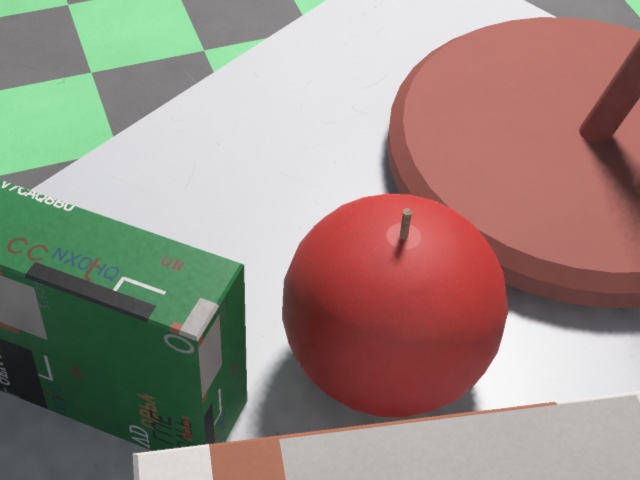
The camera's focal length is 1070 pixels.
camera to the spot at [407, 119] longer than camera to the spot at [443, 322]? yes
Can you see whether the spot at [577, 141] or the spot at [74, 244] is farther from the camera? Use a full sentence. Looking at the spot at [577, 141] and the spot at [74, 244], the one further back is the spot at [577, 141].
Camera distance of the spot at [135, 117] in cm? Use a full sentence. Looking through the camera, the spot at [135, 117] is about 42.9 centimetres away.
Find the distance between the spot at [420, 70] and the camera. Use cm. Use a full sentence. The distance from the camera to the spot at [420, 70] is 42.5 centimetres.
